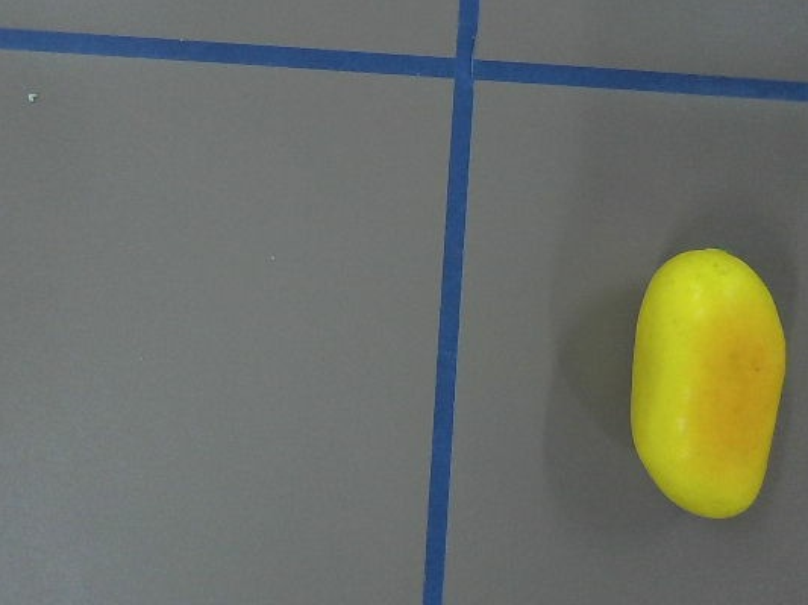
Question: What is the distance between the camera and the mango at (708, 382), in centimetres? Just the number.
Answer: 29.3

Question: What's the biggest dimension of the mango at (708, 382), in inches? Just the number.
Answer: 4.5

